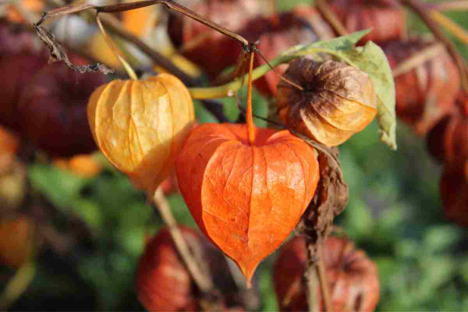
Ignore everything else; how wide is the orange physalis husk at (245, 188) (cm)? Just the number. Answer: 4.6
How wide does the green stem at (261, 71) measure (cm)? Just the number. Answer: 0.4
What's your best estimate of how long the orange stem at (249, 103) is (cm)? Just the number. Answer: 3.1
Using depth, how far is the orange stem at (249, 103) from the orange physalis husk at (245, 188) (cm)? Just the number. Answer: 2.9
